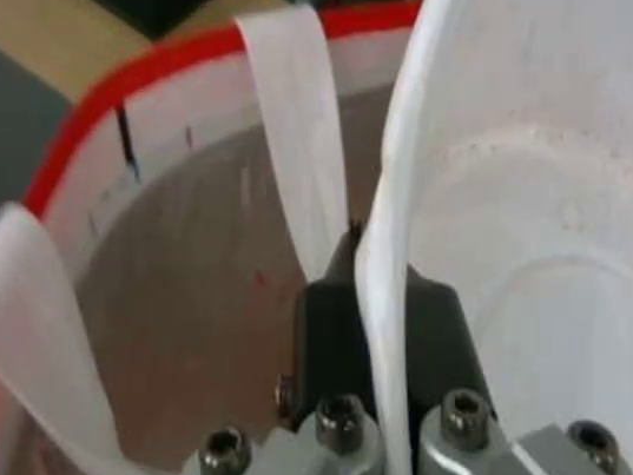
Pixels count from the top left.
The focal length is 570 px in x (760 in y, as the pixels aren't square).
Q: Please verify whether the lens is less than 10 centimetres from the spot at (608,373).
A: no
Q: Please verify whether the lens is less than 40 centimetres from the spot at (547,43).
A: yes
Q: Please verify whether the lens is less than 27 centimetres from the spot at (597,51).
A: yes
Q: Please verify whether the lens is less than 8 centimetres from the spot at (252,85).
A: no
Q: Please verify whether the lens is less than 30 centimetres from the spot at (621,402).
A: yes
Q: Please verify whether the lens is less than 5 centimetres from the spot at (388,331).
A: no
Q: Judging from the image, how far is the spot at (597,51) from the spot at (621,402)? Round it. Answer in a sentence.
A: Measured point to point, the spot at (597,51) and the spot at (621,402) are 9 centimetres apart.
